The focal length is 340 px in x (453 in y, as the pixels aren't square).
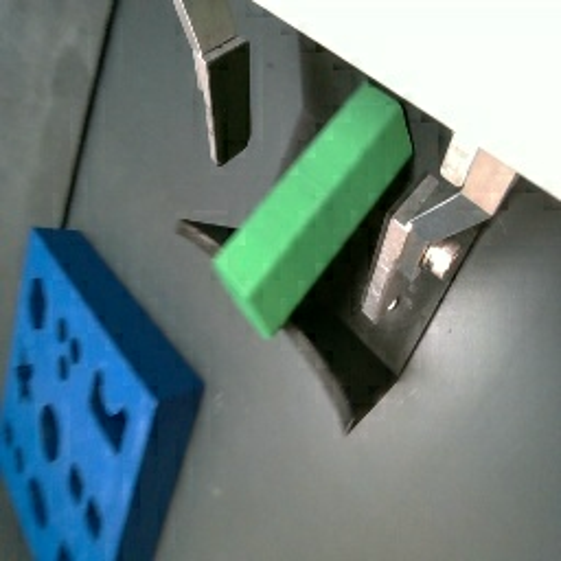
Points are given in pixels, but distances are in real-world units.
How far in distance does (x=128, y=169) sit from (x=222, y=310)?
0.520 ft

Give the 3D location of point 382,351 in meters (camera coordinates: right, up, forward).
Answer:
(0.062, -0.029, 0.195)

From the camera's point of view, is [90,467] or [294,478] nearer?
[294,478]

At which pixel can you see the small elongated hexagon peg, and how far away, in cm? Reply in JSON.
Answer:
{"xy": [312, 209], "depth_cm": 14.8}

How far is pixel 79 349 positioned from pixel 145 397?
0.11 meters

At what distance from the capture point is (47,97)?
357 millimetres

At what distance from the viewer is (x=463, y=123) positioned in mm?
67

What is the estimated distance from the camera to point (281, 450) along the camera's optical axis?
243 mm

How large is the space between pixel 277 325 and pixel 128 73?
292mm

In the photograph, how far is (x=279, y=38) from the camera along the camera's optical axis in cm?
24.0

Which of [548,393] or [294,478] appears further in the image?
[294,478]

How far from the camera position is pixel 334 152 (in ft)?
0.52

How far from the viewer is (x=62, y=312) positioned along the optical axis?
1.031ft

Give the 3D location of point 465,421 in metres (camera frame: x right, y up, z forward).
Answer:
(0.101, -0.055, 0.179)

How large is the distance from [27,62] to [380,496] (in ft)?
1.42

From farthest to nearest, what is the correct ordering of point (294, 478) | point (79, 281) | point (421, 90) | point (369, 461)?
1. point (79, 281)
2. point (294, 478)
3. point (369, 461)
4. point (421, 90)

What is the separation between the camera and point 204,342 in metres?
0.28

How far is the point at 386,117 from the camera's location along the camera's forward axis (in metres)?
0.16
